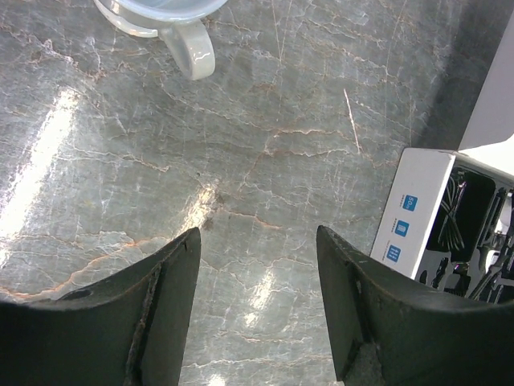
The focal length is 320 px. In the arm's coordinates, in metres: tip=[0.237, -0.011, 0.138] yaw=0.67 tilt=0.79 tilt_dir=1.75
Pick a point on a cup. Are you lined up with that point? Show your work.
Cup: pixel (170, 20)
Going straight down, the gripper lands at: (193, 188)
Error right in the picture ~ -0.029 m
Error up in the picture ~ 0.099 m
Picture right, in the arm's axes = (cos(yaw), sin(yaw)) = (cos(0.67), sin(0.67)) = (0.784, 0.621)
Picture up, in the arm's axes = (-sin(yaw), cos(yaw)) = (-0.621, 0.784)
Move = error right * picture right + error up * picture up = -0.029 * (0.784, 0.621) + 0.099 * (-0.621, 0.784) = (-0.084, 0.060) m
Goal = tip + move = (0.237, -0.011) + (-0.084, 0.060) = (0.153, 0.049) m
Length of the move = sqrt((-0.084)**2 + 0.060**2) = 0.103 m
Lined up (within 0.02 m)? 0.103 >= 0.02, so no
